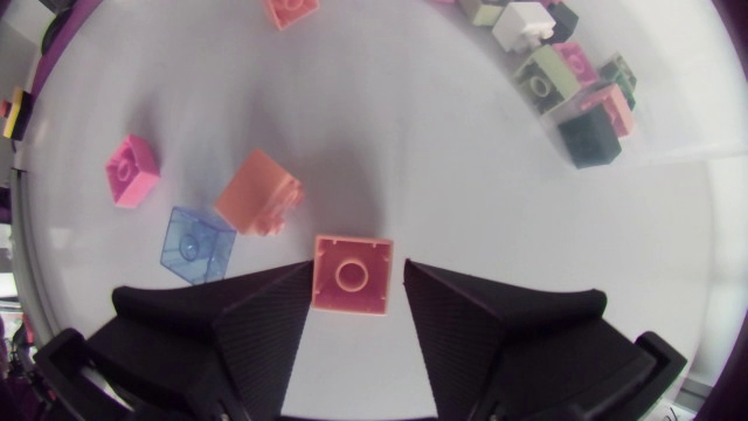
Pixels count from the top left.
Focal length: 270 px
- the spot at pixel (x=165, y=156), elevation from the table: 0 inches
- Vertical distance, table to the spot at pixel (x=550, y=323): 3 inches
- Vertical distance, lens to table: 5 inches
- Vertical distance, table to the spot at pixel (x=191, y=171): 0 inches
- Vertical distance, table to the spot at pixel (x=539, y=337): 3 inches
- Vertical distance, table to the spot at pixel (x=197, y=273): 1 inch
